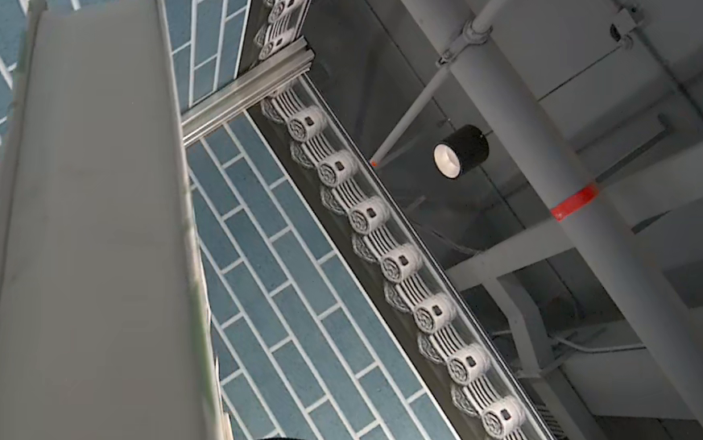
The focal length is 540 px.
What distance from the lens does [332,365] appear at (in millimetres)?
771

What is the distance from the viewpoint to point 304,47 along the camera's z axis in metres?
0.86

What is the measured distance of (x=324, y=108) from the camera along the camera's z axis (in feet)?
2.89

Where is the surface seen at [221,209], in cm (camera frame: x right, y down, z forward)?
(-19.1, -1.3, 79.2)

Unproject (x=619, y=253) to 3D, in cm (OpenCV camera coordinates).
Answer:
(92.9, 14.8, 241.0)

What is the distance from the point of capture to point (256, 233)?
795 mm

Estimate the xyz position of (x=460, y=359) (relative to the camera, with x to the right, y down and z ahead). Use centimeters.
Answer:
(14.3, 18.8, 82.2)

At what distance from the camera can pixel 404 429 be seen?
774 mm

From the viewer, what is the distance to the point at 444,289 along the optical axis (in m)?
0.84

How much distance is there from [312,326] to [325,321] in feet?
0.06

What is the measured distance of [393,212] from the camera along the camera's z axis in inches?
33.72

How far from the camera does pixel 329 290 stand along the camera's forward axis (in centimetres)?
79.9

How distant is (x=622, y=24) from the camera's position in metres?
2.96

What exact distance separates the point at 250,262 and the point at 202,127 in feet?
0.66

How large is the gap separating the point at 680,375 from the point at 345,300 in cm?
200.5

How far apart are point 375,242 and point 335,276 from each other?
77 millimetres
